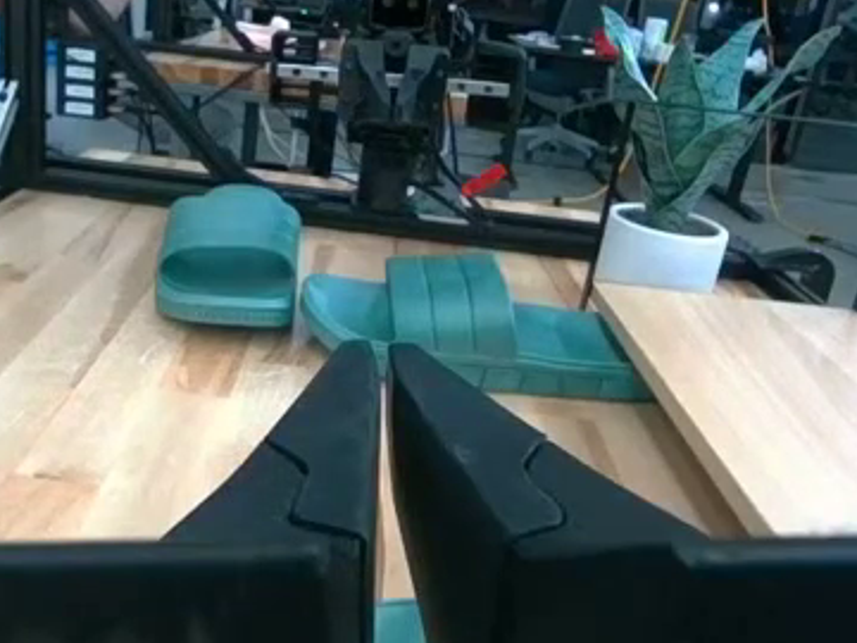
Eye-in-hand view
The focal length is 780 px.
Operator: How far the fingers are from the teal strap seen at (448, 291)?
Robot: Something like 395 mm.
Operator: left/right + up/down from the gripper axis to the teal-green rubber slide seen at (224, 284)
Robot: It's 80 mm left and 163 mm down in the gripper's frame.
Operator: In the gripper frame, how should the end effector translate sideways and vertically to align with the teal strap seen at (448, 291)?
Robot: In the gripper frame, pointing the fingers straight at the teal strap seen at (448, 291) calls for a shift of 68 mm right and 152 mm down.
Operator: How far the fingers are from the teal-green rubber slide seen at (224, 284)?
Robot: Something like 435 mm.
